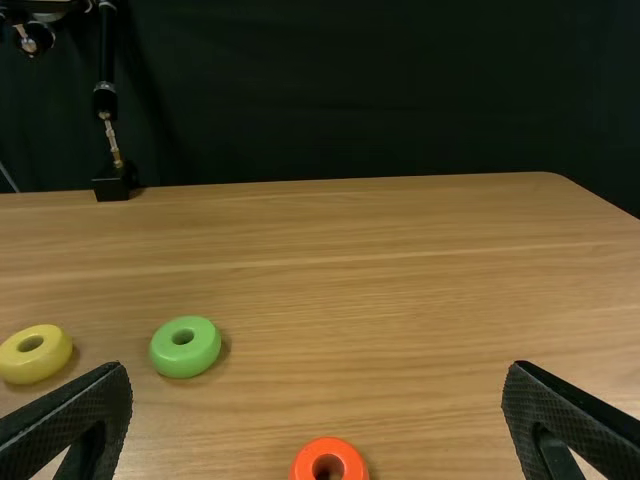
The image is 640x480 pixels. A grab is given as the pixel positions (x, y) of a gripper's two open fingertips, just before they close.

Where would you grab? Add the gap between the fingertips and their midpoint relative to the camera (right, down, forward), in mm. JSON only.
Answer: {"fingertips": [[138, 368], [233, 338]], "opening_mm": 73, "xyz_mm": [-98, 87, 302]}

